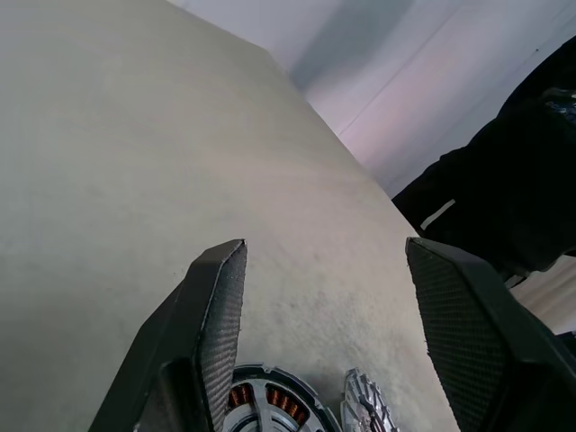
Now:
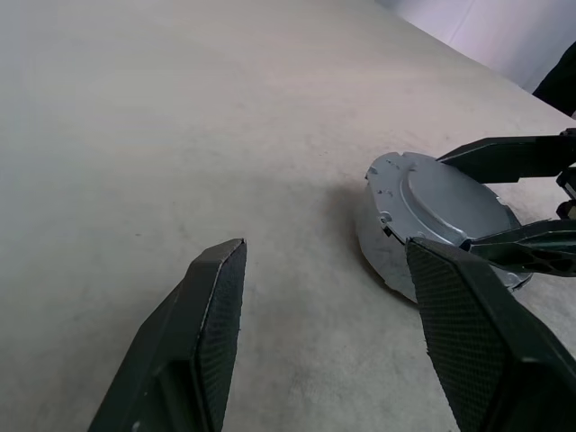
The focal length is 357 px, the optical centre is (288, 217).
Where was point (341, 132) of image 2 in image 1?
[224, 197]
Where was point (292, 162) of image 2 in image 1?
[168, 216]
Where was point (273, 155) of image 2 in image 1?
[150, 204]
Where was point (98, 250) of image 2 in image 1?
out of view
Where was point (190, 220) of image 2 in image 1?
[35, 256]
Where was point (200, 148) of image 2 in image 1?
[71, 180]
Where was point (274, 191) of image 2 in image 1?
[141, 241]
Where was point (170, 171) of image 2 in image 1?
[27, 197]
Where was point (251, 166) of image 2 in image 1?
[123, 211]
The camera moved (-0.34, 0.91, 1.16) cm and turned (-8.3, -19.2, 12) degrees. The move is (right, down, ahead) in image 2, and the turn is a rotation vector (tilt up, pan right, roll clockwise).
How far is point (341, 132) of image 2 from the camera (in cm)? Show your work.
In image 1: (224, 197)
Lens distortion: small
Corrected for the turn = (224, 197) rotated by (8.3, 19.2, -12) degrees = (336, 146)
Parallax in y = 146 - 132 = 14 px
Pixels from centre = 146 - 217 = -71 px
Depth = (focal length * move down - pixels from centre * move ahead) / parallax = (357 * 0.91 - (-71) * 1.16) / 14 = (324.87 - (-82.36)) / 14 = 407.23 / 14 = 29.1 cm
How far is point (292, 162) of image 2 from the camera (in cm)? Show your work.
In image 1: (168, 216)
Lens distortion: small
Corrected for the turn = (168, 216) rotated by (8.3, 19.2, -12) degrees = (288, 177)
Parallax in y = 177 - 162 = 15 px
Pixels from centre = 177 - 217 = -40 px
Depth = (focal length * move down - pixels from centre * move ahead) / parallax = (357 * 0.91 - (-40) * 1.16) / 15 = (324.87 - (-46.4)) / 15 = 371.27 / 15 = 24.8 cm
